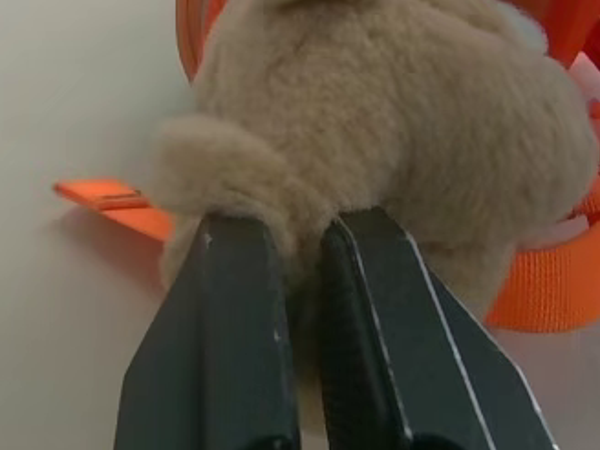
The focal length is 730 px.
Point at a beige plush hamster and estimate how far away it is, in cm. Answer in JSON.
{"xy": [396, 116], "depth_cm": 9.3}
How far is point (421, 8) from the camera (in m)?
0.098
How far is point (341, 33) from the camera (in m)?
0.096
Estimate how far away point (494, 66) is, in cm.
9.6
